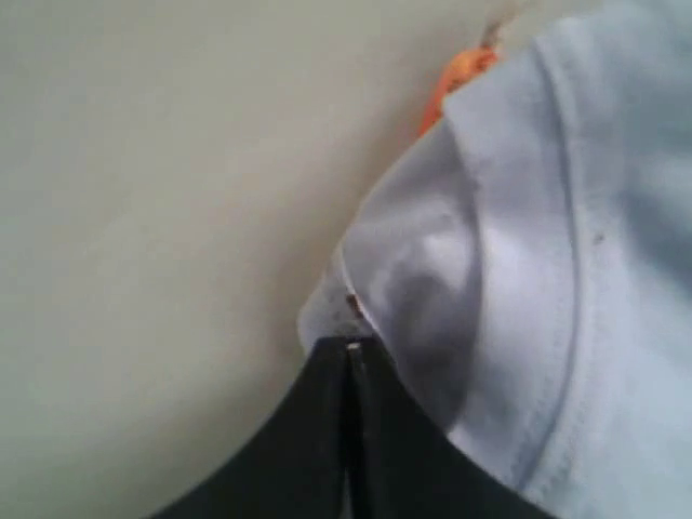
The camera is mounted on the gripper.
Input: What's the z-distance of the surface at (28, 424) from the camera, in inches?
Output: 6.6
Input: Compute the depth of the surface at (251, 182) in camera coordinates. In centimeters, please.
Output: 15.6
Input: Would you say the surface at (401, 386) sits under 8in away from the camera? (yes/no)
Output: yes
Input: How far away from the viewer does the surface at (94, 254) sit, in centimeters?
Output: 17.0
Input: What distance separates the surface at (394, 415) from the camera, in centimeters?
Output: 8.4
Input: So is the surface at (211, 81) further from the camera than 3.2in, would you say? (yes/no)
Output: yes
